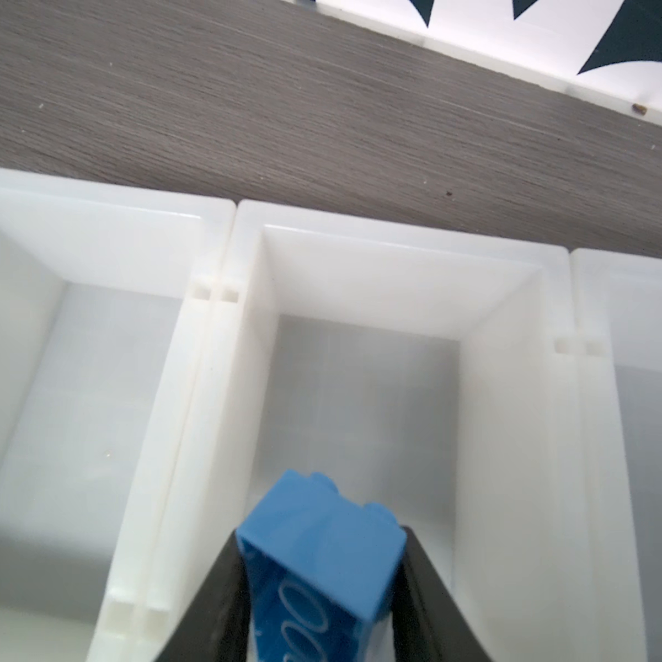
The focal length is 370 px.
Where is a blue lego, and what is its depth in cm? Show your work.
Location: (321, 548)
Edges: (245, 566), (398, 566)
Size in pixels = 398 − 245 = 153 px
Real size ≈ 3.2 cm
Depth = focal length × real size ÷ size in pixels = 370 × 3.2 ÷ 153 = 7.7 cm
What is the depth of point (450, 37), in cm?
28.7
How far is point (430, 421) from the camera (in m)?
0.186
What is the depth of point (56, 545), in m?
0.169
